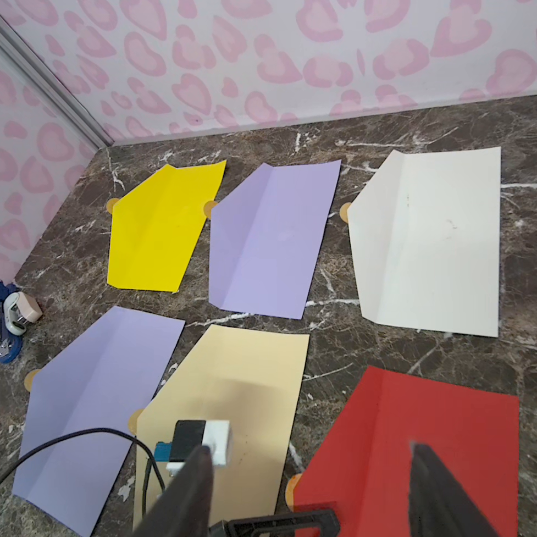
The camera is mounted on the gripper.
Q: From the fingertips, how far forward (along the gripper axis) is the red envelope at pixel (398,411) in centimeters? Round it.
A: 18 centimetres
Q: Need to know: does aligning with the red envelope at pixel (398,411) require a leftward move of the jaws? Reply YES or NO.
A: NO
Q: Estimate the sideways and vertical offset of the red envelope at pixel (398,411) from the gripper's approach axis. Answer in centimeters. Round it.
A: 8 centimetres right / 18 centimetres down
